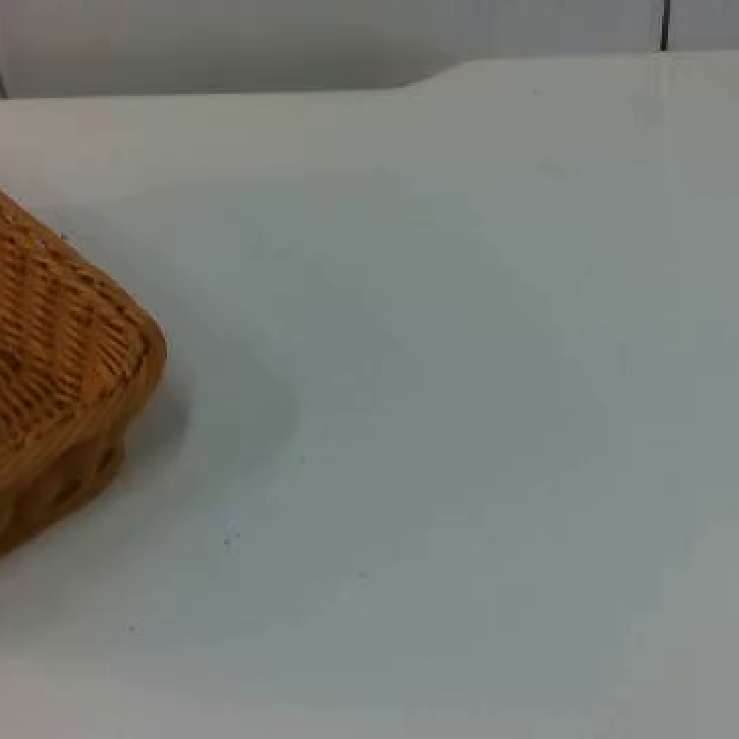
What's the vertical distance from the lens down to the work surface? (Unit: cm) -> around 38.8cm
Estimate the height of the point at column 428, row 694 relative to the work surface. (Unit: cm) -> around 0.0cm
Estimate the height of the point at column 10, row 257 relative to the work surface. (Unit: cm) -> around 5.1cm
